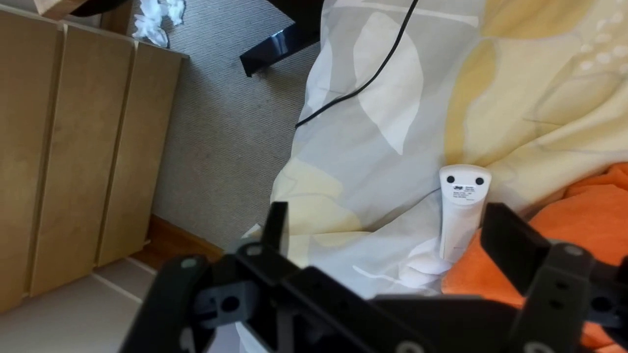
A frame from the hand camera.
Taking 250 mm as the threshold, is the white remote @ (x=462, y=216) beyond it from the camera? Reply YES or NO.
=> YES
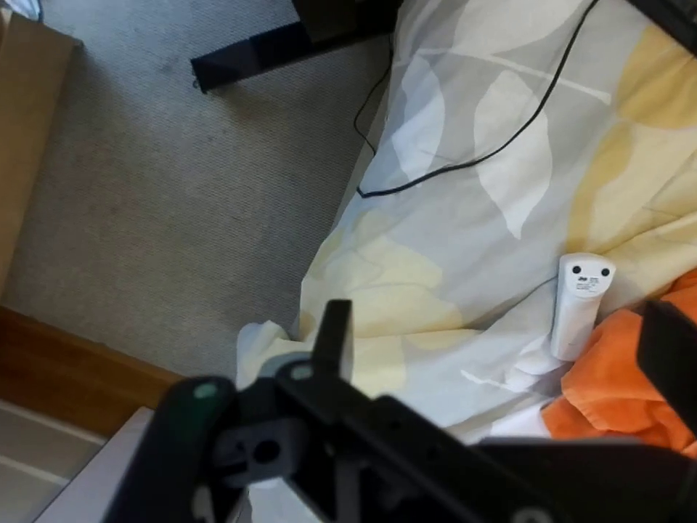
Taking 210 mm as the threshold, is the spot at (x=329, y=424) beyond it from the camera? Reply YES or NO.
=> NO
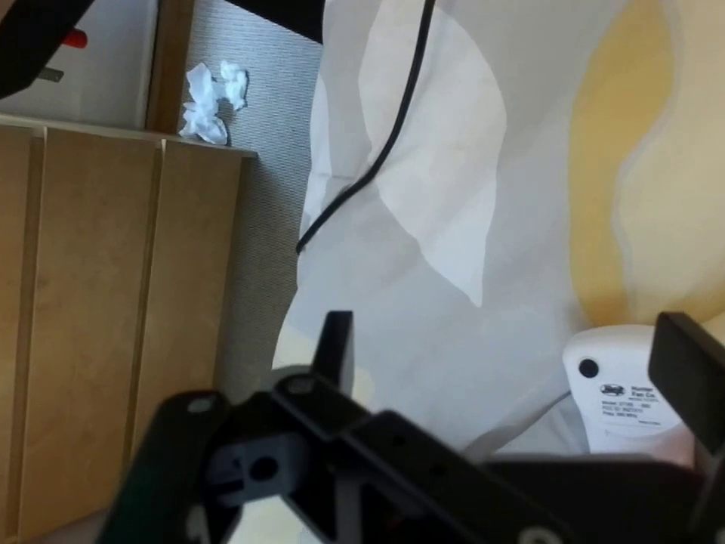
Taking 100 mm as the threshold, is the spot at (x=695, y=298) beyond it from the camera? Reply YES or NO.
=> YES
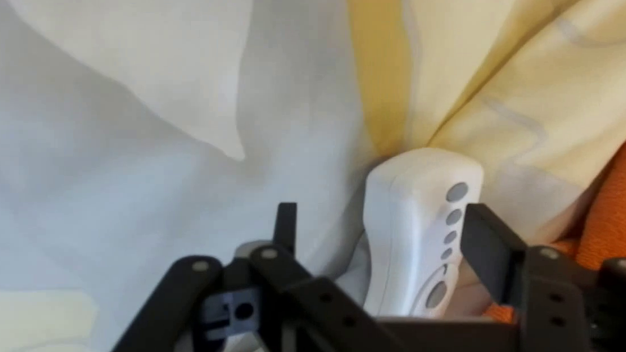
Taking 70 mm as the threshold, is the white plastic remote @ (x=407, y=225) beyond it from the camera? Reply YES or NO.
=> YES
